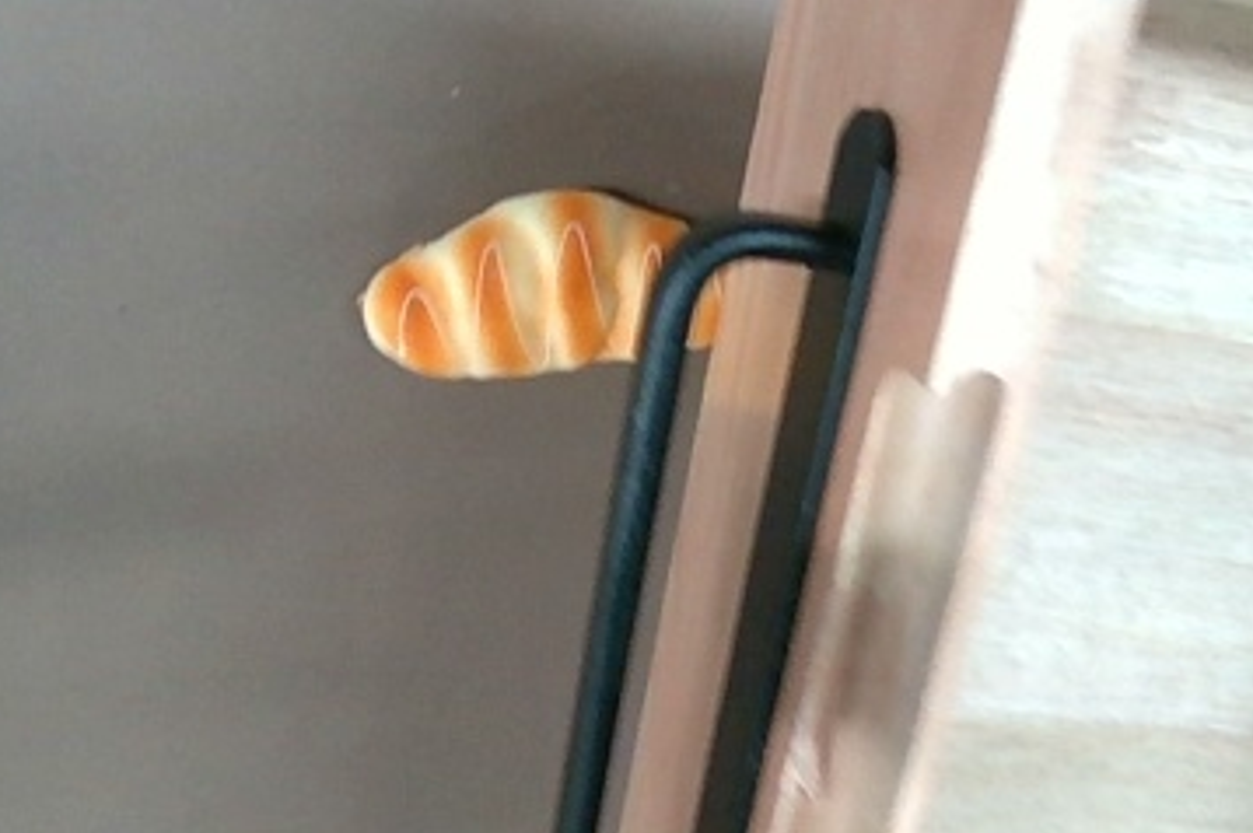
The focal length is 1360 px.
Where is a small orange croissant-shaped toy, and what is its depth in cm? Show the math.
Position in the image: (530, 288)
Opposite edges: (517, 198), (536, 372)
Apparent size = √((536 − 517)² + (372 − 198)²) = 175 px
True size ≈ 6.0 cm
Depth = focal length × true size ÷ apparent size = 1360 × 6.0 ÷ 175 = 46.6 cm
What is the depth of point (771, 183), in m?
0.287
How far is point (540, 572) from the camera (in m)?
0.530
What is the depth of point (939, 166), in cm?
20.3
